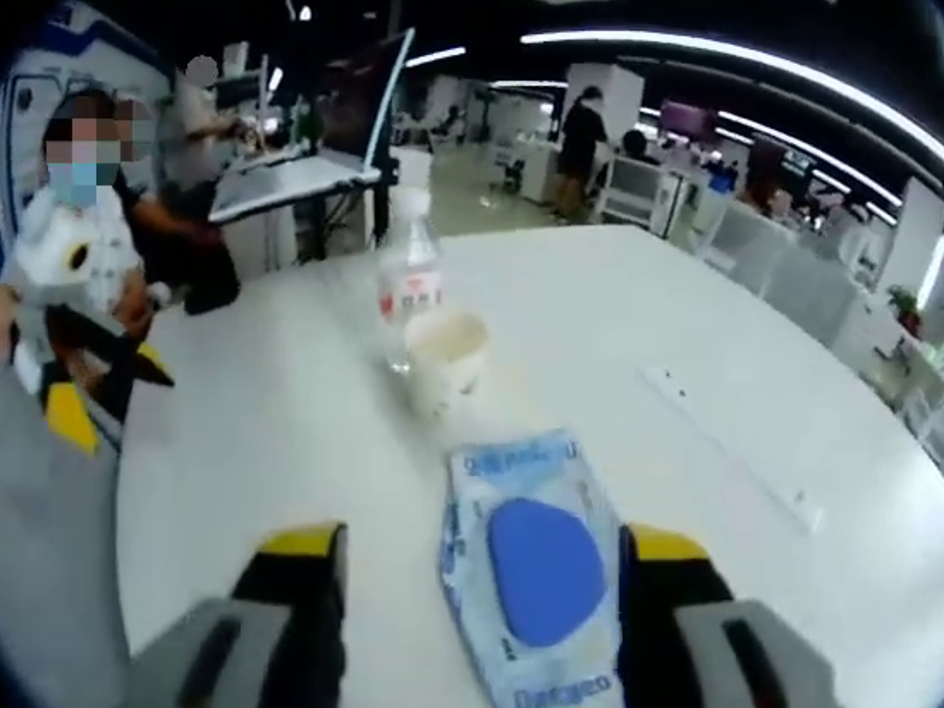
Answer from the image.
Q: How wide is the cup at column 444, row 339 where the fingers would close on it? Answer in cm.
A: 5.7 cm.
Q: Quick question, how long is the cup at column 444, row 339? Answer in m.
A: 0.093 m.
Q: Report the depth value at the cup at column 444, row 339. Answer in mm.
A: 284 mm.
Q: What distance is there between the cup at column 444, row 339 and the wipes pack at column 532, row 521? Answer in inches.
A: 6.1 in.
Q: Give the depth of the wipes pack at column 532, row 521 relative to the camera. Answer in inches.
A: 9.2 in.
